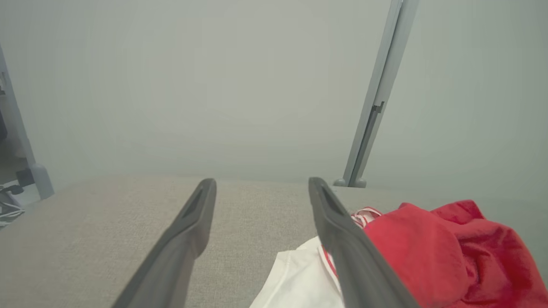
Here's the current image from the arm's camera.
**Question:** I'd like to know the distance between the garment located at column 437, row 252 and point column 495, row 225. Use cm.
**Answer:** ~7.9 centimeters.

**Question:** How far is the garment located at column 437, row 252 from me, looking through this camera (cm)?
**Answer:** ~22.8 centimeters.

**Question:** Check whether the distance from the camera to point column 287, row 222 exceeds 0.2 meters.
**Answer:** Yes.

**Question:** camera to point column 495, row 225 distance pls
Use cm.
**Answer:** ~24.3 centimeters.

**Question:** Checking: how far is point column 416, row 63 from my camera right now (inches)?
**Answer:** ~26.5 inches.

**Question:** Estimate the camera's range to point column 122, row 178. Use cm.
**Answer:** ~43.6 centimeters.

